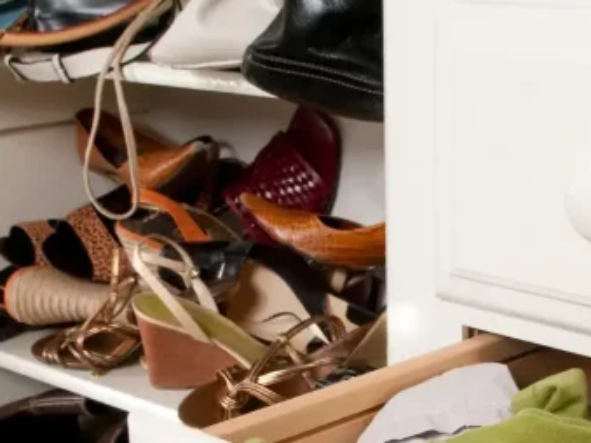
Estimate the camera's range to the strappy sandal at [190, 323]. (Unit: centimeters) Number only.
188
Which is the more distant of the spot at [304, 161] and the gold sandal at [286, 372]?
spot at [304, 161]
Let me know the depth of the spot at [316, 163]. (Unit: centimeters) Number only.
214
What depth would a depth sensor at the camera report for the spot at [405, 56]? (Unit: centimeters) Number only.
159
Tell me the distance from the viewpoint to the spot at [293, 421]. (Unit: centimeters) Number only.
148
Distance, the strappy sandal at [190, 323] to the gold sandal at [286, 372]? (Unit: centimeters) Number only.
16
